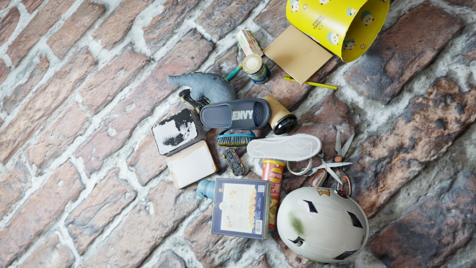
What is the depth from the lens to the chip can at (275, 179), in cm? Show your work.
Opposite edges: (277, 160), (269, 227)
True size across the line of sight ≈ 22.1 cm
Apparent size = sqrt((277 - 269)^2 + (227 - 160)^2) = 67 px
Focal length ≈ 340 px
Depth = focal length * true size / apparent size = 340 * 22.1 / 67 = 112.1 cm
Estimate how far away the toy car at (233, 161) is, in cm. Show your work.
Opposite edges: (227, 149), (241, 174)
True size across the line of sight ≈ 10.3 cm
Apparent size = sqrt((241 - 227)^2 + (174 - 149)^2) = 29 px
Depth = focal length * true size / apparent size = 340 * 10.3 / 29 = 120.8 cm
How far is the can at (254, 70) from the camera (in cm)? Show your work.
Opposite edges: (247, 55), (264, 83)
True size across the line of sight ≈ 11.7 cm
Apparent size = sqrt((264 - 247)^2 + (83 - 55)^2) = 33 px
Depth = focal length * true size / apparent size = 340 * 11.7 / 33 = 120.5 cm
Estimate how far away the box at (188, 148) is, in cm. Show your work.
Opposite edges: (170, 116), (200, 179)
True size across the line of sight ≈ 26.0 cm
Apparent size = sqrt((200 - 170)^2 + (179 - 116)^2) = 70 px
Depth = focal length * true size / apparent size = 340 * 26.0 / 70 = 126.3 cm
